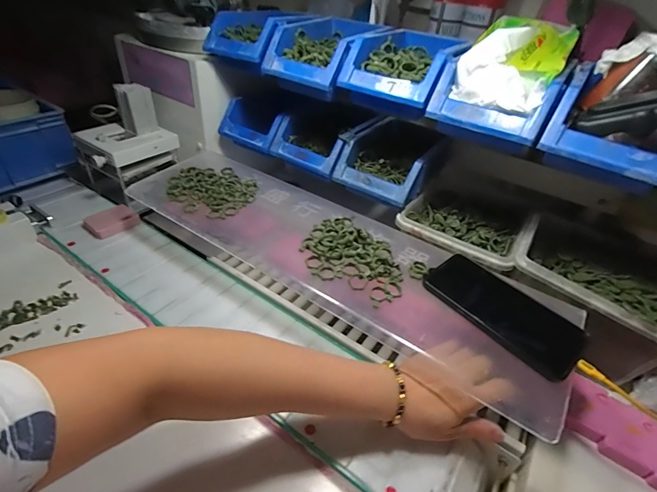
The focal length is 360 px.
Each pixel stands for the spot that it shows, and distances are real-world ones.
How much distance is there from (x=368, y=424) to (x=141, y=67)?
0.73 meters

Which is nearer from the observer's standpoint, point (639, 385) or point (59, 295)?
point (639, 385)

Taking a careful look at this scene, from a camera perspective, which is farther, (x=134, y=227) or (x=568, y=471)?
(x=134, y=227)

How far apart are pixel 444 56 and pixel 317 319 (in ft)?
1.21

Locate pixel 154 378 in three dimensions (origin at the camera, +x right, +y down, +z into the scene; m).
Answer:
(-0.117, 0.089, 0.239)

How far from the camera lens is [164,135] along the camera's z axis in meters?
0.66

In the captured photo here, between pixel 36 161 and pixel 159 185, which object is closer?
pixel 159 185

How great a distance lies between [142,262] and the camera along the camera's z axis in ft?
1.76

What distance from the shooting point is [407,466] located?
0.35 meters

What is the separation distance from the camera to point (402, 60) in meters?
0.47

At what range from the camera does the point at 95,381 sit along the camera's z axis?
218 mm

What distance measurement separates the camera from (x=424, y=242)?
47.9cm

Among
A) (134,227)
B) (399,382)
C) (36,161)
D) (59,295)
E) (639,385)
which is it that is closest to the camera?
(399,382)

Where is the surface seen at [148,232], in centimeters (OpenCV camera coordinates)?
(-30.2, -2.3, 60.0)

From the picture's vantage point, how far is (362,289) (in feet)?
1.34

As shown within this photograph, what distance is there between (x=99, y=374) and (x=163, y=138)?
1.749ft

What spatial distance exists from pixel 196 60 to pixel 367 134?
0.992 ft

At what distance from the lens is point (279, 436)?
1.213ft

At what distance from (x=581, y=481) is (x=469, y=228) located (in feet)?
1.05

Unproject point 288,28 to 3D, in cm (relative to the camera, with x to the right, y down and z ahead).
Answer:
(-5.9, -32.2, 52.8)

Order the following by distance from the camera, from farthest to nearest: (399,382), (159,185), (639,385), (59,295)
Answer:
1. (159,185)
2. (59,295)
3. (639,385)
4. (399,382)

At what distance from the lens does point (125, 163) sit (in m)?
0.61

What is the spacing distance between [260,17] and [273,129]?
185 mm
